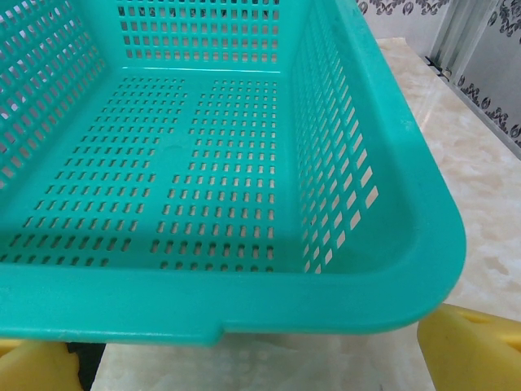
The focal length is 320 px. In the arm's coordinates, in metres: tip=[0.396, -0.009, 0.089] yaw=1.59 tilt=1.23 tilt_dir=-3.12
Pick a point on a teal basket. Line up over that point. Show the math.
Teal basket: at (217, 166)
Where the gripper would land: (262, 320)
Offset right in the picture ≈ -0.034 m
Offset up in the picture ≈ 0.155 m
Picture right, in the arm's axes = (cos(yaw), sin(yaw)) = (cos(1.59), sin(1.59)) = (-0.019, 1.000)
Picture up, in the arm's axes = (-sin(yaw), cos(yaw)) = (-1.000, -0.019)
Move = offset right * picture right + offset up * picture up = -0.034 * (-0.019, 1.000) + 0.155 * (-1.000, -0.019) = (-0.154, -0.037) m
New position = tip + move = (0.396, -0.009) + (-0.154, -0.037) = (0.242, -0.046) m
Distance to move = sqrt((-0.154)^2 + (-0.037)^2) = 0.158 m
Lined up to begin with (within 0.02 m)? 0.158 >= 0.02, so no
